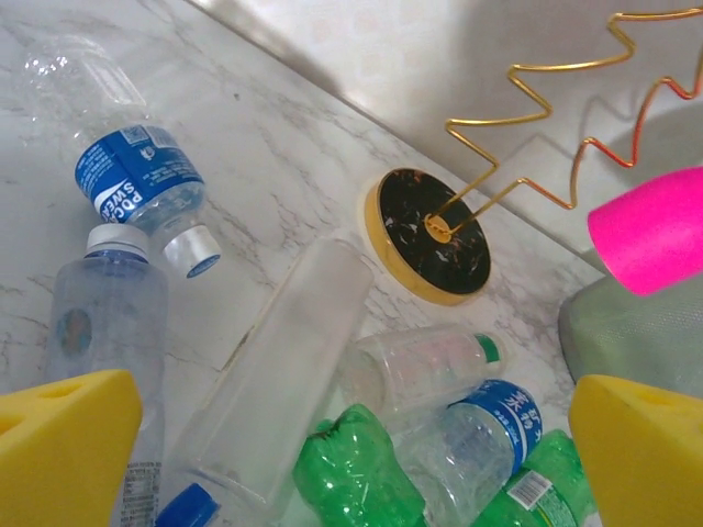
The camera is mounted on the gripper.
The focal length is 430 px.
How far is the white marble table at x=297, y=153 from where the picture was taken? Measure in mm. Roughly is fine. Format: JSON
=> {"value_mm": 414}
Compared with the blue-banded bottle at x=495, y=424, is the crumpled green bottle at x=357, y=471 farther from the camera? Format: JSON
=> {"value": false}
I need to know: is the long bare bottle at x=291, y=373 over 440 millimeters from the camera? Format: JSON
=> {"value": false}
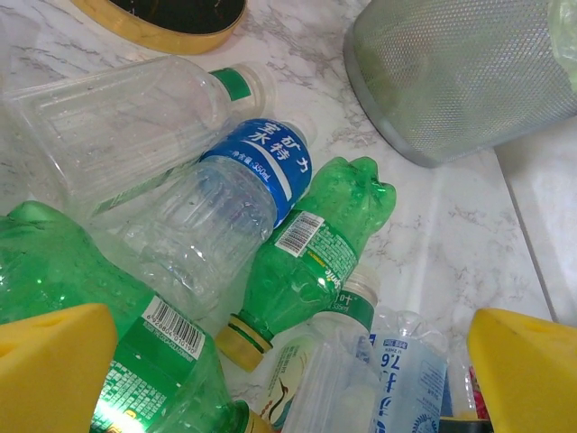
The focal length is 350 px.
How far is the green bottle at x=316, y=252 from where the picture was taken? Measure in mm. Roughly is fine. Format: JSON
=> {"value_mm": 212}
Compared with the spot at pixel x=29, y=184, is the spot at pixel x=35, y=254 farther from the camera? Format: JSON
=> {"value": false}
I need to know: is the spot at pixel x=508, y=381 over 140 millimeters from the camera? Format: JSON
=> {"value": false}
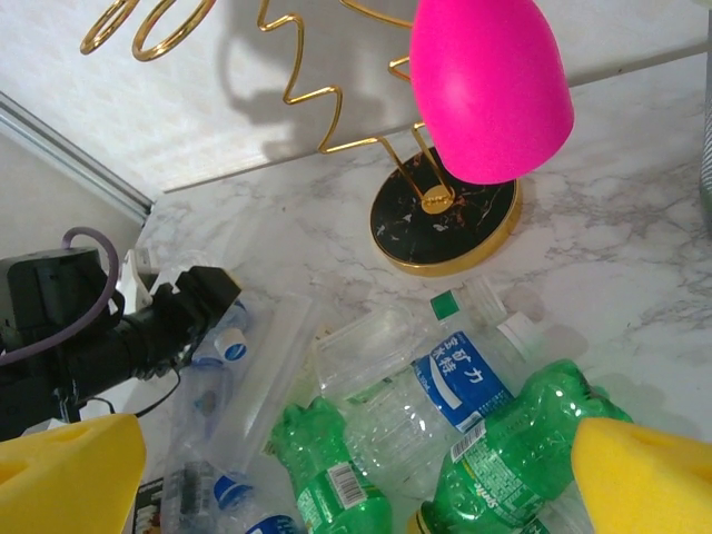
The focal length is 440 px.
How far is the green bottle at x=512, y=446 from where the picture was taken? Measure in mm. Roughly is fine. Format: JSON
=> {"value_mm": 260}
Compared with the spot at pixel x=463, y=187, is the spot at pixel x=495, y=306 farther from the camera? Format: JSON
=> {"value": false}
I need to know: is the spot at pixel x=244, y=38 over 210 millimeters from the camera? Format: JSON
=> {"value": true}
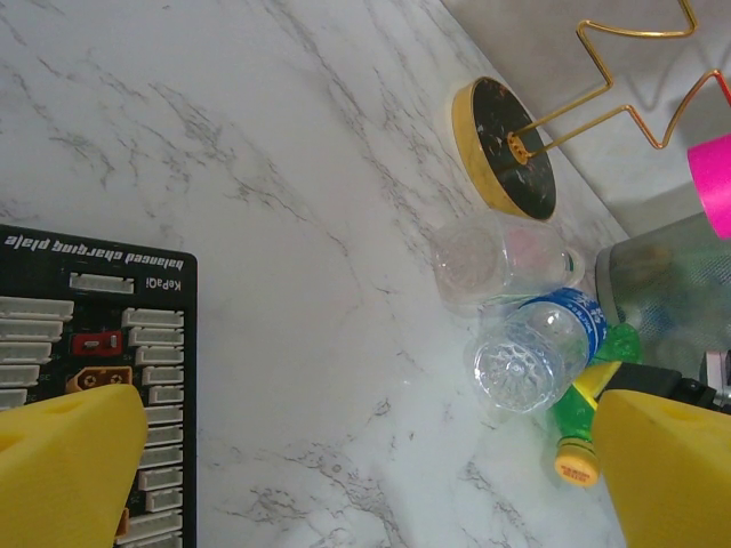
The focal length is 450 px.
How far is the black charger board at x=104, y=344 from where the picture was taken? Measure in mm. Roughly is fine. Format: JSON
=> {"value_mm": 149}
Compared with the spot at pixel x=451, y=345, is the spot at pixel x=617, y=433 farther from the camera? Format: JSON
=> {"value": false}
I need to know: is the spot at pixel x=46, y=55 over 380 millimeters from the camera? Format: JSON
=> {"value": false}
